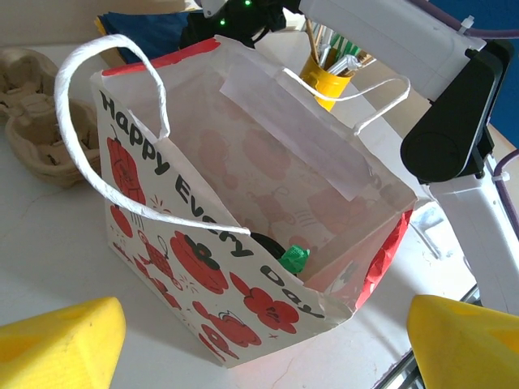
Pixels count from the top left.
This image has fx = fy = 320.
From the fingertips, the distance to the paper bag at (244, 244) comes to 0.079 m.
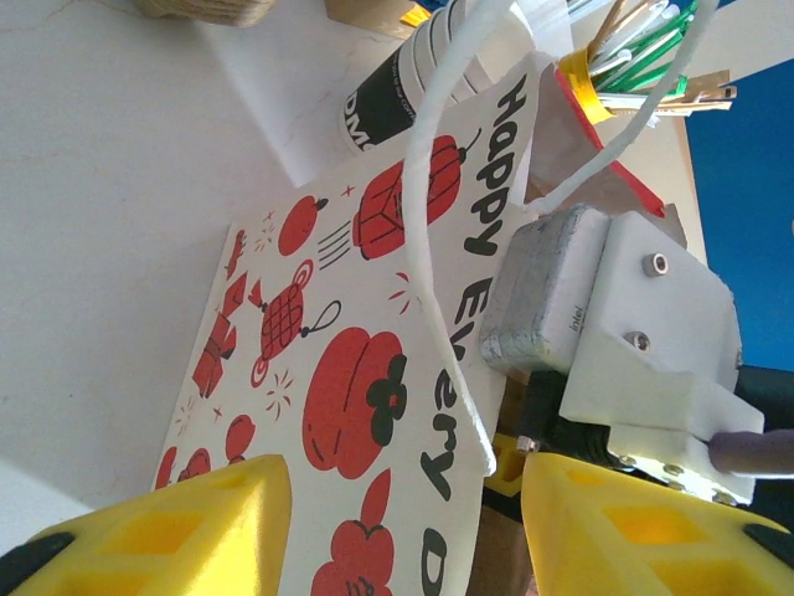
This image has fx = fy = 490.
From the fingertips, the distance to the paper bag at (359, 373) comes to 0.072 m.
